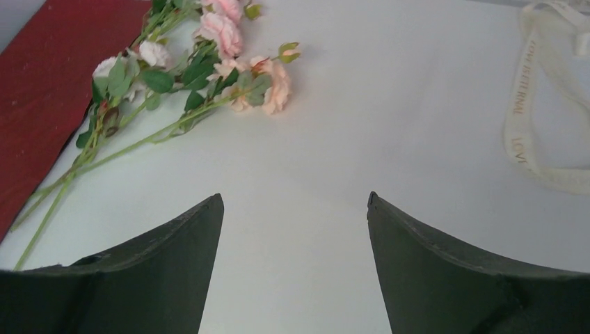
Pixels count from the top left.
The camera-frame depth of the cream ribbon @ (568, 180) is 32 cm.
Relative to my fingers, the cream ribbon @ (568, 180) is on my right.
